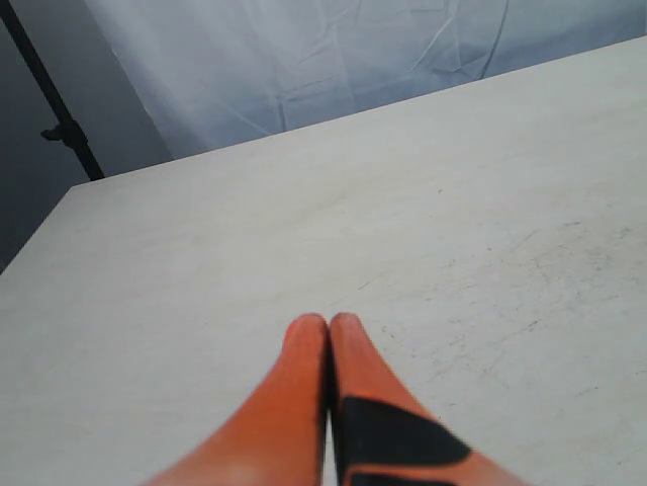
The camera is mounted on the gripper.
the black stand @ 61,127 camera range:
75cm.
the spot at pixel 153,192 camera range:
64cm.
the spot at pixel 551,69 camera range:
61cm.
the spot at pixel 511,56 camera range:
68cm.
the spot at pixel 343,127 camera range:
64cm.
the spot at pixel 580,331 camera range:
30cm.
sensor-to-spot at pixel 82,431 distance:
35cm.
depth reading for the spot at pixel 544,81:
59cm.
